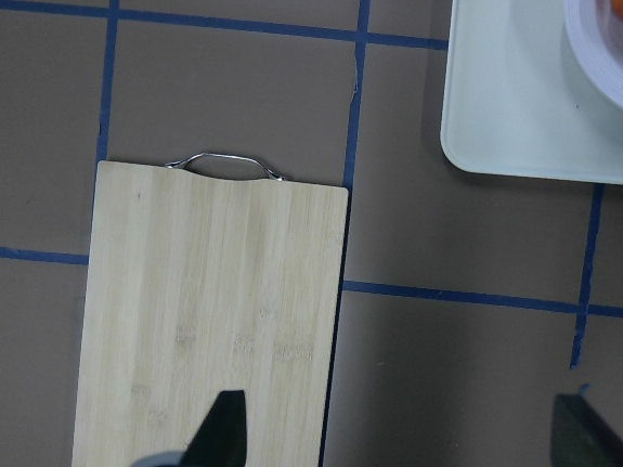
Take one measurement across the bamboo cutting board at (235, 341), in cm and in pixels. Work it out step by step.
Actual span ≈ 23.5 cm
Opposite edges: (84, 328), (329, 350)
Span in pixels = sqrt((329 - 84)^2 + (350 - 328)^2) = 246 px
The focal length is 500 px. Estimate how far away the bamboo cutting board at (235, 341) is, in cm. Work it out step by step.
Depth = focal length * actual span / span in pixels = 500 * 23.5 / 246 = 47.8 cm
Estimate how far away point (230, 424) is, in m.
0.13
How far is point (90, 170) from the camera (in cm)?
48.6
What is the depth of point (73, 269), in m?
0.49
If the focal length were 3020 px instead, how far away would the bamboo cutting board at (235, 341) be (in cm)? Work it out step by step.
Depth = focal length * actual span / span in pixels = 3020 * 23.5 / 246 = 288.5 cm
